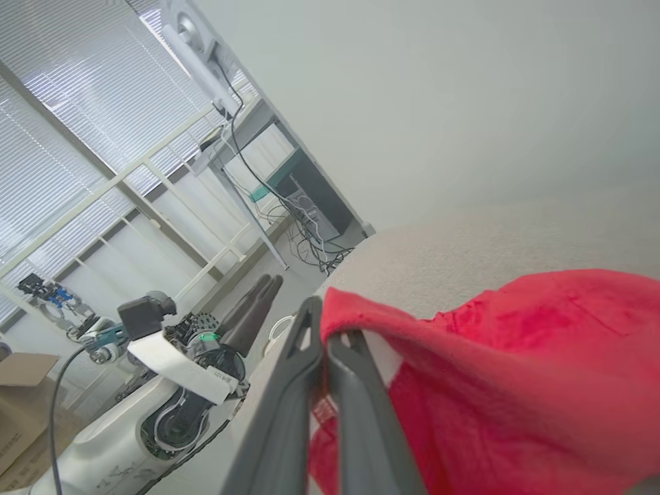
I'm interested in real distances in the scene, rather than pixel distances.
**Question:** How far is the spot at (67, 124) away from the spot at (115, 254)?
**Answer:** Approximately 0.83m.

**Question:** How far is the spot at (38, 263) away from the spot at (26, 84)?
**Answer:** Approximately 1.05m.

**Question:** How far is the spot at (75, 237) away from the spot at (5, 166)?
**Answer:** Approximately 0.52m.

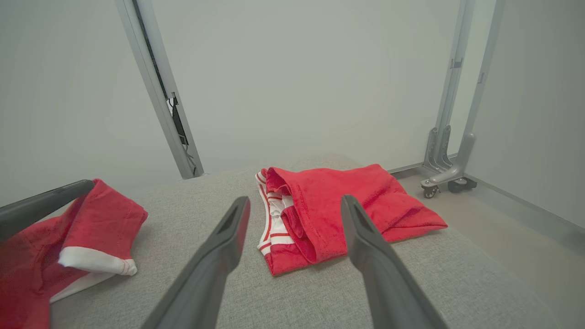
**Question:** How far is the spot at (497, 66) away from the garment located at (105, 214)?
**Answer:** Approximately 1.04m.

**Question:** How far is the spot at (56, 165) away from the spot at (98, 71)?
**Answer:** Approximately 0.30m.

**Question:** How far is the spot at (128, 65) away from the spot at (239, 241)?
**Answer:** Approximately 0.72m.

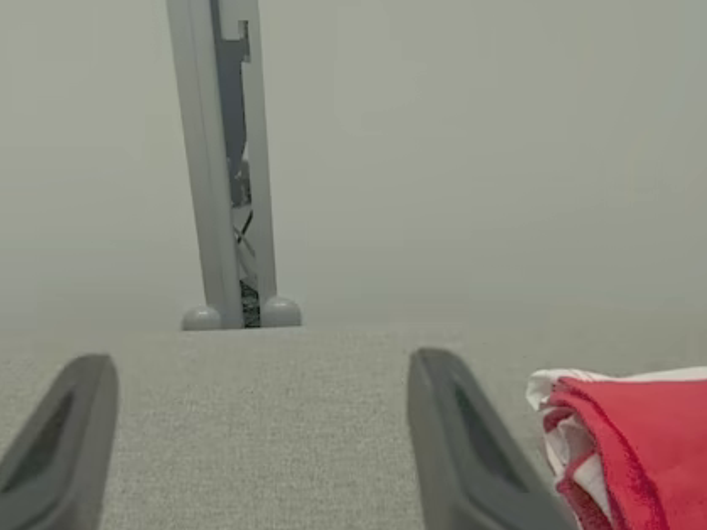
**Question:** How far is the spot at (151, 508) away from the spot at (66, 414)?
**Answer:** Approximately 0.26m.

**Question:** How far is the spot at (338, 373) away from the spot at (83, 76)?
**Answer:** Approximately 0.41m.

**Question:** How far is the spot at (98, 146) away from the spot at (203, 525)?
**Answer:** Approximately 0.49m.

